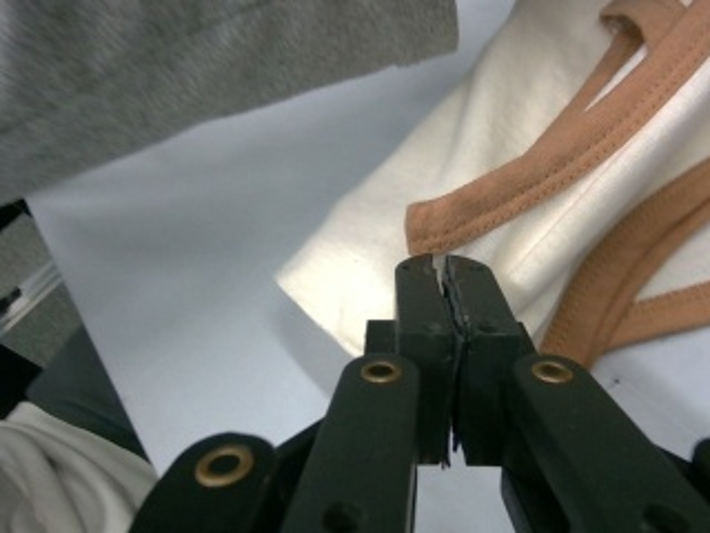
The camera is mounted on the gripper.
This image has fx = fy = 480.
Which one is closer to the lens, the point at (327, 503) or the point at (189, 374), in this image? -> The point at (327, 503).
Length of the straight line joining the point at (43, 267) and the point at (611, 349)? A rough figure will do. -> 48 inches.
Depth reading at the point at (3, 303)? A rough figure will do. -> 42 inches.
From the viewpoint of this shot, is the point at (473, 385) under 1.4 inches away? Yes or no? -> No.
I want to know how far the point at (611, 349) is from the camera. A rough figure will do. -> 5 inches.
